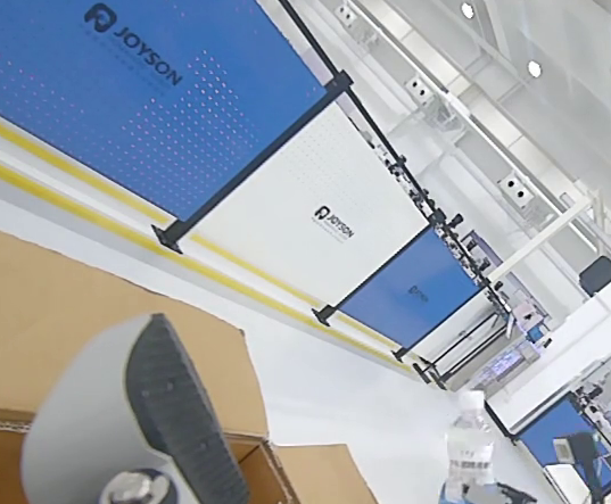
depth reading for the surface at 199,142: 2.62 m
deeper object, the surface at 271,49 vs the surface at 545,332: the surface at 545,332
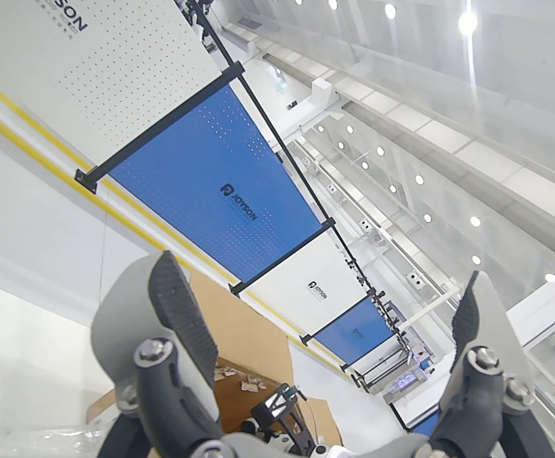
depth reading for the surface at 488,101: 7.59 m
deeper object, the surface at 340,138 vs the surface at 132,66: the surface at 340,138
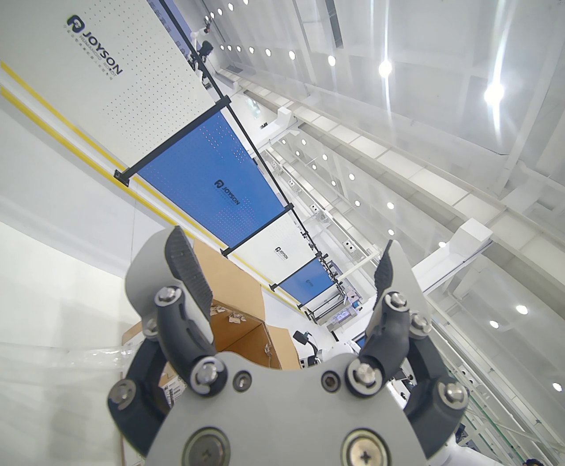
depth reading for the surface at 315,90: 10.59 m
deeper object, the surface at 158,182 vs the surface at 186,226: the surface at 186,226
